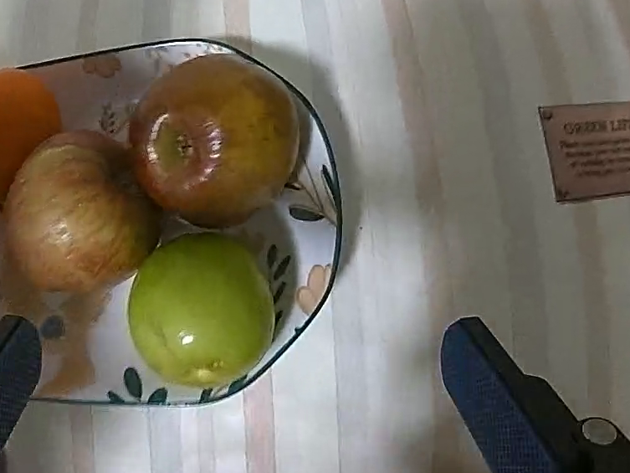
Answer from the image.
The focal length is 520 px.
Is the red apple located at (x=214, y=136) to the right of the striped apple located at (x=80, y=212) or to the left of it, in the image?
right
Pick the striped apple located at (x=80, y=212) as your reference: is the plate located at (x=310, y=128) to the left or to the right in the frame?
right
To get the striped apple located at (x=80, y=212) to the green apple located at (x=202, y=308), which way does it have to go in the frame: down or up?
down
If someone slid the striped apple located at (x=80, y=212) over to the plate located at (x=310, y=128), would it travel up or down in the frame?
up
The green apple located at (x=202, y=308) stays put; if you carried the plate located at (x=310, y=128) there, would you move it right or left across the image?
left
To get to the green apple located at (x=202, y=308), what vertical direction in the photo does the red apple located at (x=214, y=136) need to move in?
down
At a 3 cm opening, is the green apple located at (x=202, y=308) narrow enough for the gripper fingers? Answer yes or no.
no
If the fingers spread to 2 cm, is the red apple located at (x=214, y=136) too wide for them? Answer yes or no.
yes
